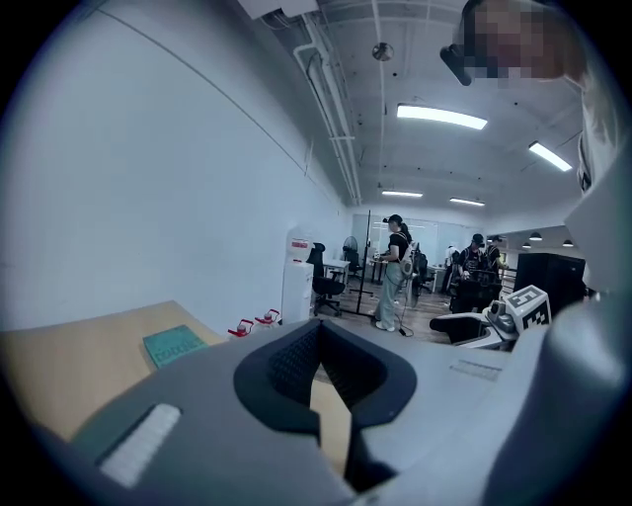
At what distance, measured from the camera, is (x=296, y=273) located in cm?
173.0

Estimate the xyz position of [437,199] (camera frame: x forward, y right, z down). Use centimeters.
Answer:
(372.8, 372.9, -158.2)

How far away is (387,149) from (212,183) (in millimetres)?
3672

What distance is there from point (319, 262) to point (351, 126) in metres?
2.121

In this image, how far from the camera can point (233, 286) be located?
3.411 feet

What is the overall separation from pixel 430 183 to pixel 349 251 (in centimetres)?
311.3

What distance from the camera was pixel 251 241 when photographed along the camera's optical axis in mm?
1184

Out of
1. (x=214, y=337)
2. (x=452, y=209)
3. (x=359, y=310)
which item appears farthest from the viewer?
(x=452, y=209)

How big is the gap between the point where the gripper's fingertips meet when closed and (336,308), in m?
2.366

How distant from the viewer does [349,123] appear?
1.611 metres

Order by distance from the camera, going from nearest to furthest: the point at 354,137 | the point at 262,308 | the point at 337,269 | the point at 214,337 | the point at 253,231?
1. the point at 214,337
2. the point at 253,231
3. the point at 262,308
4. the point at 354,137
5. the point at 337,269

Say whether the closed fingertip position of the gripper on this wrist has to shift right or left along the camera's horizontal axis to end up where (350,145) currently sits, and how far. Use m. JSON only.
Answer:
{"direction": "right", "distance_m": 0.496}

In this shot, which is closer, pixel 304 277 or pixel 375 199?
pixel 304 277

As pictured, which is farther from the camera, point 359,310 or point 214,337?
point 359,310

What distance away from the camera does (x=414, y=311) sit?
2.516 metres

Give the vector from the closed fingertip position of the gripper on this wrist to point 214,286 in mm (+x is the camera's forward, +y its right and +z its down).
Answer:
(768, -691, 186)

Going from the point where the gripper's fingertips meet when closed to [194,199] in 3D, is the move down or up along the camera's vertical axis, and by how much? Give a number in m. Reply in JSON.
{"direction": "up", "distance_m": 0.343}

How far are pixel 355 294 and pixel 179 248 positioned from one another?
3.231 m

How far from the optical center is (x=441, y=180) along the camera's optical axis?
316.8 centimetres

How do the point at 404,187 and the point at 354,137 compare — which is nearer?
the point at 354,137

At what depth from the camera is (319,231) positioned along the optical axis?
9.050 ft

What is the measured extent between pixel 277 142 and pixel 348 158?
1.604m

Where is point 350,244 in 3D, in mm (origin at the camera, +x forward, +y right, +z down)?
(4280, 971, -172)

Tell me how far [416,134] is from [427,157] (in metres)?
0.874

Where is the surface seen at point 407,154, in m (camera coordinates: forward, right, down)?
(2.869, 2.148, -2.274)

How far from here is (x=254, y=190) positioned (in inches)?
44.43

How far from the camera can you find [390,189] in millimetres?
4115
